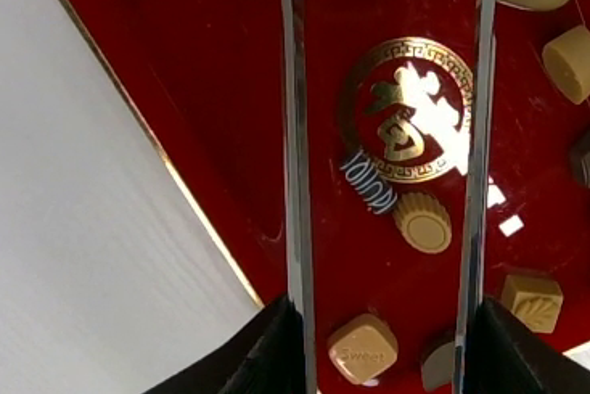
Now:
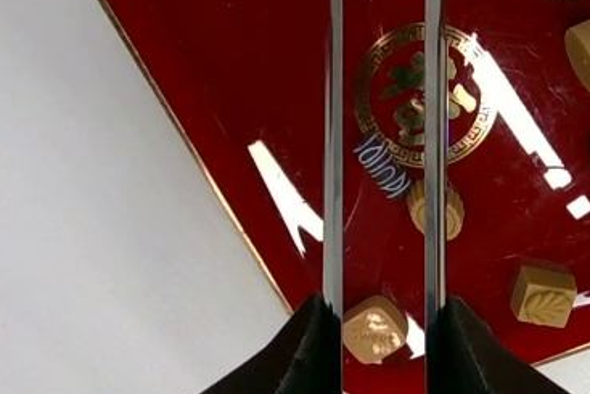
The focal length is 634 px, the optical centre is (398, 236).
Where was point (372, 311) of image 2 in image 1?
[361, 330]
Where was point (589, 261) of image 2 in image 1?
[571, 266]
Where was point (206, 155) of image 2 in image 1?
[187, 179]
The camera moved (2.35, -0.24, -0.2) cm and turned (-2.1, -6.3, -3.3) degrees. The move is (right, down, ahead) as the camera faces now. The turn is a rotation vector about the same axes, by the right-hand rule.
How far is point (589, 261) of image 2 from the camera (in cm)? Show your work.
Match in image 1: (571, 266)
Lens distortion: small
Corrected for the turn = (571, 266) rotated by (2.1, 6.3, 3.3) degrees = (647, 256)
Disparity in x = 647 − 589 = 58 px
Pixels from centre = 647 − 398 = 249 px
Depth = (focal length × move right − pixels from centre × move ahead) / disparity = (634 × 2.35 − 249 × (-0.2)) / 58 = (1489.9 − (-49.8)) / 58 = 1539.7 / 58 = 26.5 cm
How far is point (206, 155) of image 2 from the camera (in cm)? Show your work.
Match in image 1: (187, 179)
Lens distortion: small
Corrected for the turn = (187, 179) rotated by (2.1, 6.3, 3.3) degrees = (265, 148)
Disparity in x = 265 − 206 = 59 px
Pixels from centre = 265 − 398 = -133 px
Depth = (focal length × move right − pixels from centre × move ahead) / disparity = (634 × 2.35 − (-133) × (-0.2)) / 59 = (1489.9 − 26.6) / 59 = 1463.3 / 59 = 24.8 cm
